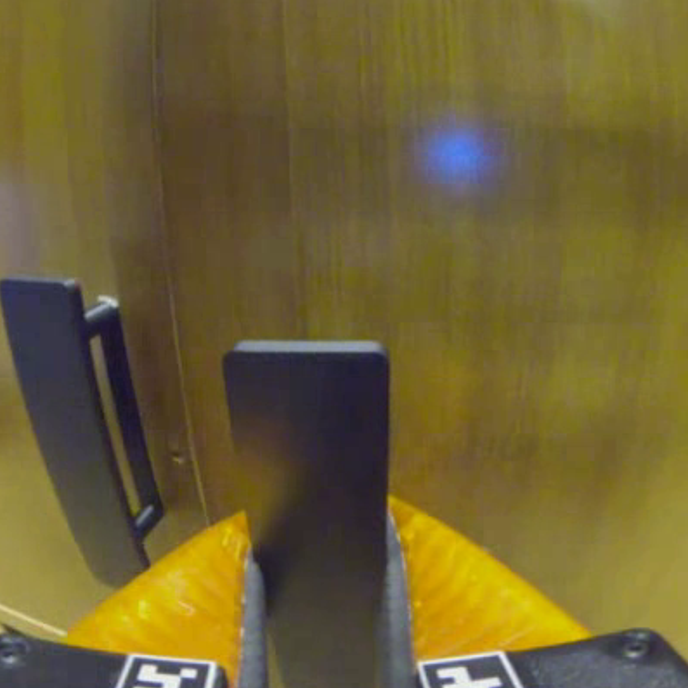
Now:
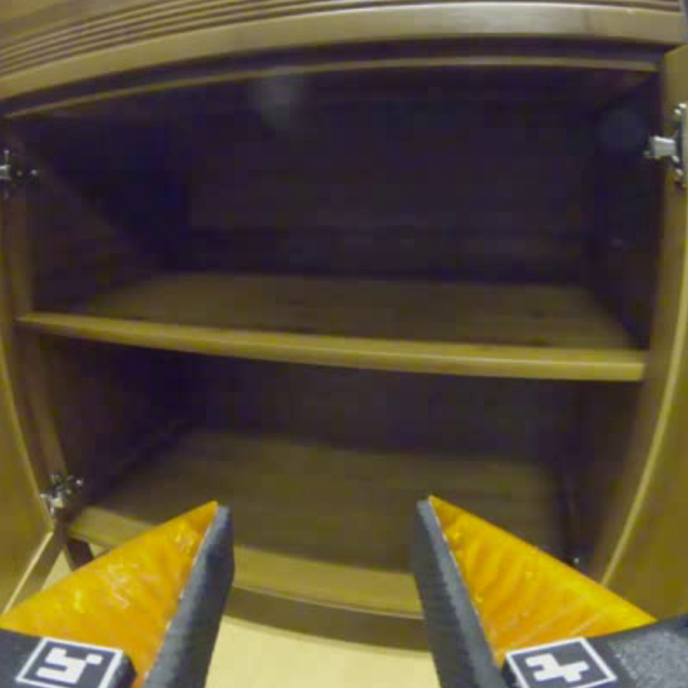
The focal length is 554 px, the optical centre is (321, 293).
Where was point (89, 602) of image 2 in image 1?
on the gripper
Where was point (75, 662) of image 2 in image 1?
on the gripper
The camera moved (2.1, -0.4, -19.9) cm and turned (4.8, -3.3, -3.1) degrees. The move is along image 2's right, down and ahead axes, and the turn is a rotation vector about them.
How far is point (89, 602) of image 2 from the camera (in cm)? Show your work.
Same point in image 1: it moves with the camera, so can't triangulate
Depth by eye ≈ 9.1 cm
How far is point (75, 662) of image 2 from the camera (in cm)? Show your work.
Same point in image 1: it moves with the camera, so can't triangulate
Depth by eye ≈ 6.3 cm
